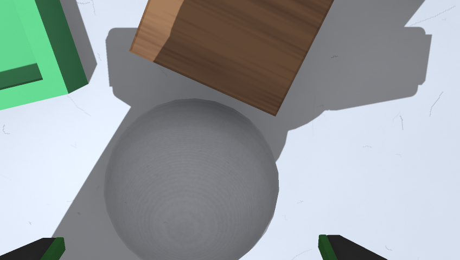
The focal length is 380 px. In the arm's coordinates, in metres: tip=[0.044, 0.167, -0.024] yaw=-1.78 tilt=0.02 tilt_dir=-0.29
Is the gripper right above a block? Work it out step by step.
Block: at (232, 43)
Spot straight below the gripper: (193, 235)
Offset right in the picture ≈ 0.013 m
Offset up in the picture ≈ 0.058 m
Picture right, in the arm's axes = (cos(yaw), sin(yaw)) = (cos(-1.78), sin(-1.78)) = (-0.208, -0.978)
Picture up, in the arm's axes = (-sin(yaw), cos(yaw)) = (0.978, -0.208)
Move = offset right × picture right + offset up × picture up = 0.013 × (-0.208, -0.978) + 0.058 × (0.978, -0.208) = (0.054, -0.025) m
Goal = tip + move = (0.044, 0.167) + (0.054, -0.025) = (0.098, 0.142) m
Distance to move = √(0.054² + (-0.025)²) = 0.060 m
Lined up (within 0.02 m)? 0.060 ≥ 0.02, so no
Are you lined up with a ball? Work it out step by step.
Ball: at (191, 183)
Spot straight below the gripper: (193, 235)
Offset right in the picture ≈ 0.000 m
Offset up in the picture ≈ 0.016 m
Picture right, in the arm's axes = (cos(yaw), sin(yaw)) = (cos(-1.78), sin(-1.78)) = (-0.208, -0.978)
Picture up, in the arm's axes = (-sin(yaw), cos(yaw)) = (0.978, -0.208)
Move = offset right × picture right + offset up × picture up = 0.000 × (-0.208, -0.978) + 0.016 × (0.978, -0.208) = (0.016, -0.003) m
Goal = tip + move = (0.044, 0.167) + (0.016, -0.003) = (0.060, 0.164) m
Distance to move = √(0.016² + (-0.003)²) = 0.016 m
Lined up (within 0.02 m)? 0.016 < 0.02, so yes
